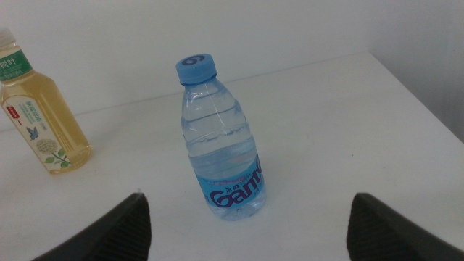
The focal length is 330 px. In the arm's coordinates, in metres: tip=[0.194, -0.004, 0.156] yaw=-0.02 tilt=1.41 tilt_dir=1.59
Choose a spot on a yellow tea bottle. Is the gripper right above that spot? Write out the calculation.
Yellow tea bottle: pixel (40, 115)
Going straight down, the gripper lands: below the picture
Offset right in the picture ≈ -0.277 m
Offset up in the picture ≈ 0.300 m
Picture right, in the arm's axes = (cos(yaw), sin(yaw)) = (cos(-0.02), sin(-0.02)) = (1.000, -0.020)
Picture up, in the arm's axes = (-sin(yaw), cos(yaw)) = (0.020, 1.000)
Move = offset right × picture right + offset up × picture up = -0.277 × (1.000, -0.020) + 0.300 × (0.020, 1.000) = (-0.271, 0.306) m
Target = tip + move = (0.194, -0.004) + (-0.271, 0.306) = (-0.077, 0.302) m
Distance to move = √((-0.271)² + 0.306²) = 0.409 m
Lined up (within 0.02 m)? 0.409 ≥ 0.02, so no
